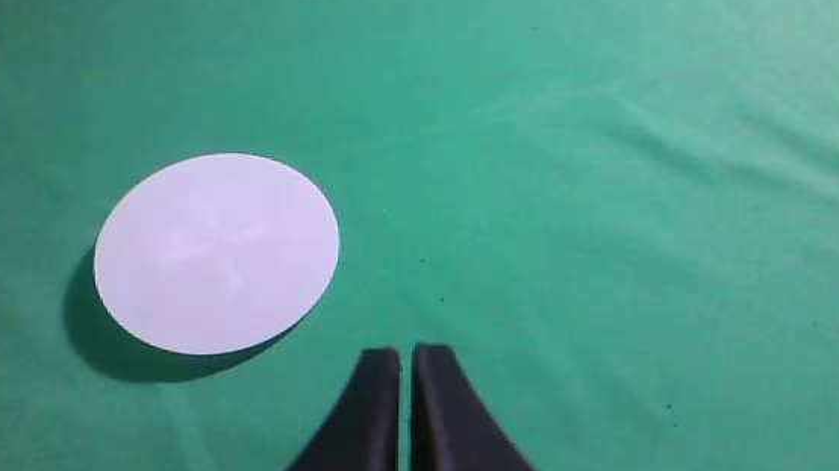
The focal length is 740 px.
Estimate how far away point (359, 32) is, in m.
0.472
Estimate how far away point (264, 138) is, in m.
0.425
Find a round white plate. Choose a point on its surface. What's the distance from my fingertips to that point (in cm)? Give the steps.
Where the fingertips would meet: at (409, 403), depth ≈ 12.0 cm
Round white plate: at (218, 252), depth ≈ 37.0 cm
Forward = object depth - fingertip depth = 37.0 - 12.0 = 25.0 cm
Right of the fingertips ≈ -9.0 cm
Down from the fingertips ≈ -0.9 cm
Straight-line distance = sqrt(forward^2 + right^2 + down^2) = sqrt(25.0^2 + (-9.0)^2 + (-0.9)^2) = 26.6 cm
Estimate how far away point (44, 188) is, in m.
0.417
